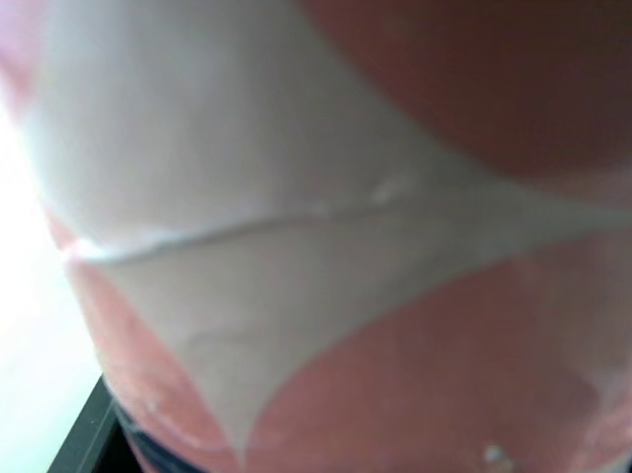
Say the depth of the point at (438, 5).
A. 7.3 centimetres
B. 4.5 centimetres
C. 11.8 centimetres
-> A. 7.3 centimetres
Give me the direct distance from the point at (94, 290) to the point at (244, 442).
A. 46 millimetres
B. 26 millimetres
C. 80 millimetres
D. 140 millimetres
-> A. 46 millimetres
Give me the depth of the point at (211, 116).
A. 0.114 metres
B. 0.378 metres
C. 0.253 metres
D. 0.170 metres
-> A. 0.114 metres
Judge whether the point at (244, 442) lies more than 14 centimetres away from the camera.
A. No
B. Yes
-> A. No
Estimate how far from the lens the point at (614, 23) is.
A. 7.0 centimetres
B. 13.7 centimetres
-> A. 7.0 centimetres
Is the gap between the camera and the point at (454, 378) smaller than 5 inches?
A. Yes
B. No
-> A. Yes
